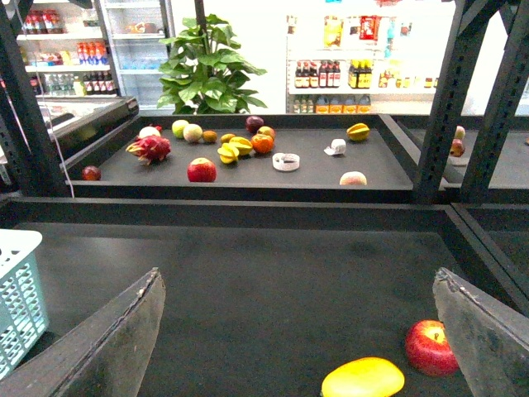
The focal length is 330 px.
how much to nudge the hand left or right for the mango at column 369, row 376
Reply in plain English. -> The left/right displacement of the mango at column 369, row 376 relative to the tool tip is 5.5 inches to the right.
Which direction, up or down in its own view, must the hand go to point right at the mango at column 369, row 376? Reply in plain English. -> For pointing at the mango at column 369, row 376, the required shift in the wrist image is down.
what's the forward distance to the mango at column 369, row 376 from the fingertips along the tool axis
Reply in plain English. -> The mango at column 369, row 376 lies ahead of the gripper tips, along the gripper axis, by 7.9 inches.
